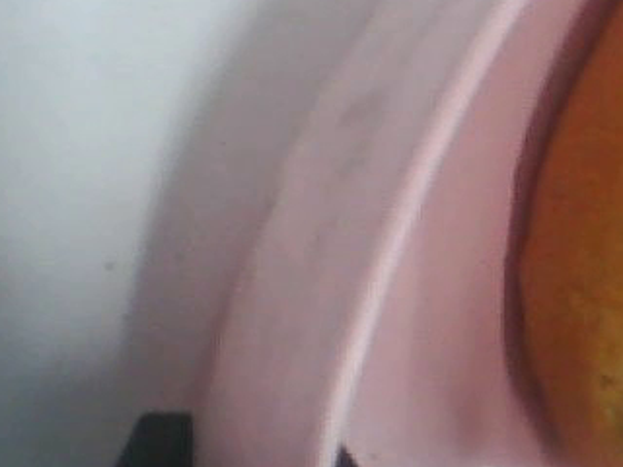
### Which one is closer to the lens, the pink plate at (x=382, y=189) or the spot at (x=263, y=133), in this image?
pink plate at (x=382, y=189)

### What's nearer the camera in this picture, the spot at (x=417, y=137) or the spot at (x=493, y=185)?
spot at (x=417, y=137)

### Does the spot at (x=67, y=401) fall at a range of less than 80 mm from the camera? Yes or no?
No.

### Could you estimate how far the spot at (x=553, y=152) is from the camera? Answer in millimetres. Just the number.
144

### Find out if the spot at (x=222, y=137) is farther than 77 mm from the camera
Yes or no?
Yes.

